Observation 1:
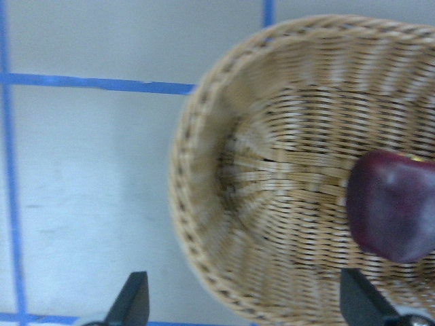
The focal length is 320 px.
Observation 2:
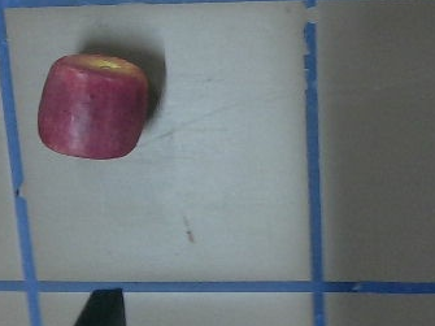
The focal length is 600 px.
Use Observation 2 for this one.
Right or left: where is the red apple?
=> left
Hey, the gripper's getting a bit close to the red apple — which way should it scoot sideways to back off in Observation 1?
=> left
